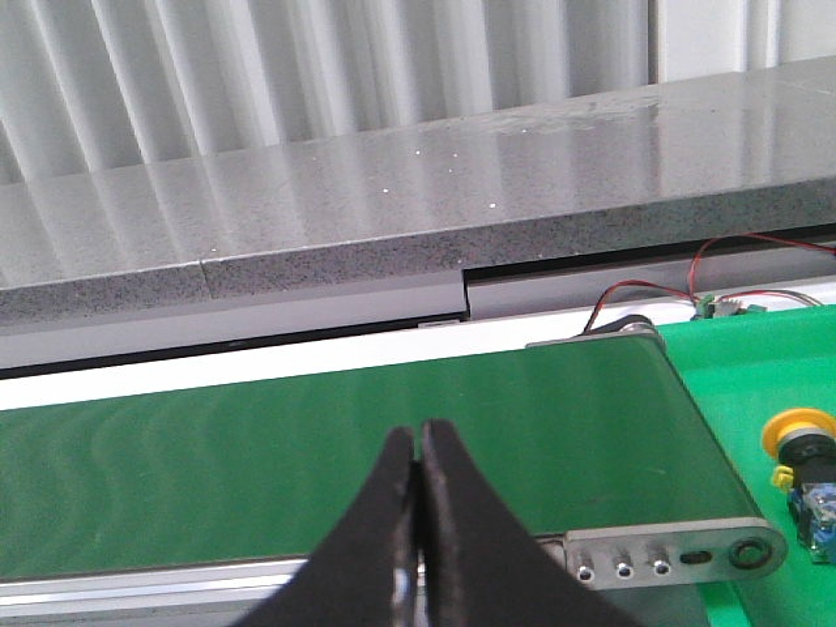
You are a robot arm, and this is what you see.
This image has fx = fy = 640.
Q: Do I correct left or right to get aligned with the button at (807, 459)? Reply in plain English.
A: Right, that's it.
Q: Robot self-check: advance 40 centimeters in gripper direction; still short of the button at (807, 459)?
A: No
Q: how much left or right till im lined up with the conveyor belt at (328, 456)
Reply in plain English.
A: Close to 5 centimeters left.
Q: Tell me the along-axis distance from the gripper's tips to the conveyor belt at (328, 456). Reply in plain English.
A: 18 centimeters ahead.
